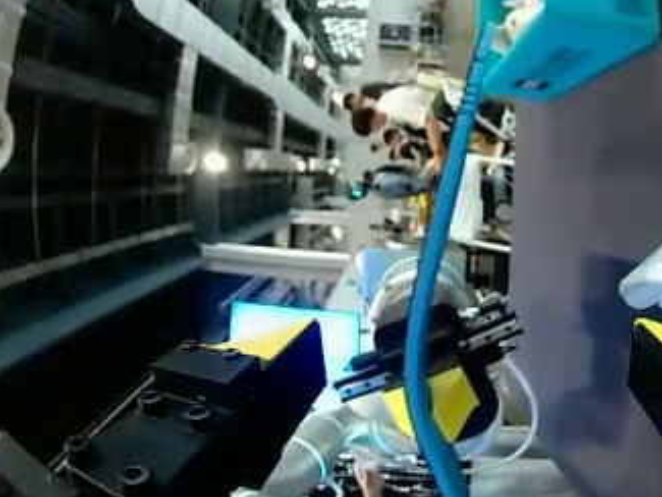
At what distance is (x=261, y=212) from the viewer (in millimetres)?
8486

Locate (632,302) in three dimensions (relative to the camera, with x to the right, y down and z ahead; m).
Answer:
(0.150, 0.034, 0.179)

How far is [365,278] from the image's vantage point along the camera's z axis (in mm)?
3356

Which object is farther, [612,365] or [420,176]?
[420,176]

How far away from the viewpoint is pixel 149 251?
6.52 metres

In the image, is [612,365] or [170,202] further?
[170,202]

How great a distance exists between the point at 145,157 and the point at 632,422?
675.6 cm

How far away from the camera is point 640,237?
1.235 ft

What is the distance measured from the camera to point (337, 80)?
7897mm

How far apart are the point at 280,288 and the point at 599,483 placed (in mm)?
7217

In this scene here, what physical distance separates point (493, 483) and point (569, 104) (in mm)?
1344

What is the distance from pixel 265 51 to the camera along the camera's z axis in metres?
7.92

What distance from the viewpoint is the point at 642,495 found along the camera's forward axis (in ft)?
1.10

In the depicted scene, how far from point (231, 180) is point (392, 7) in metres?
4.34

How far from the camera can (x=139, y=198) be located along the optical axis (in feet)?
20.20

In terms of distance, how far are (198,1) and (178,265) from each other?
165.74 inches

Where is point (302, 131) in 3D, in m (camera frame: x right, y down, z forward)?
(-0.626, -2.267, 8.343)

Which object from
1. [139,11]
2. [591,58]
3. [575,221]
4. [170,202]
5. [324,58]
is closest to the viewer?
[591,58]

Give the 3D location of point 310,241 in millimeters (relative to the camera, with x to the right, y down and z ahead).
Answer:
(-380, -123, 7976)

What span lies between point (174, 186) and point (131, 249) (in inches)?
51.89

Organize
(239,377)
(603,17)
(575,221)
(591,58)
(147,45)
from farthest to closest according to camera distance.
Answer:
(147,45), (575,221), (591,58), (603,17), (239,377)

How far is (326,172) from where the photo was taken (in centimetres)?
828.0
